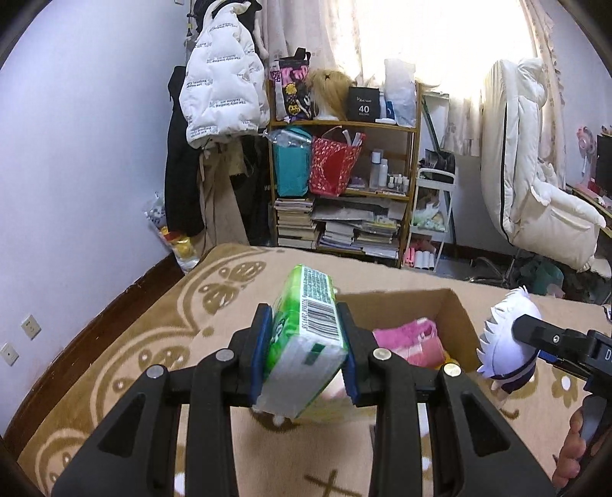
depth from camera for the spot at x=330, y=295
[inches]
4.6 inches
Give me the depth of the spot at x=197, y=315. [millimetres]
427 millimetres
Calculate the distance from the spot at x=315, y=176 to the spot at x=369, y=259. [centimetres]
53.6 centimetres
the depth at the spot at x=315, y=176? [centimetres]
101.5 centimetres
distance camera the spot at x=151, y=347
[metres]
0.347 metres
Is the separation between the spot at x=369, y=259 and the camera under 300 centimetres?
yes
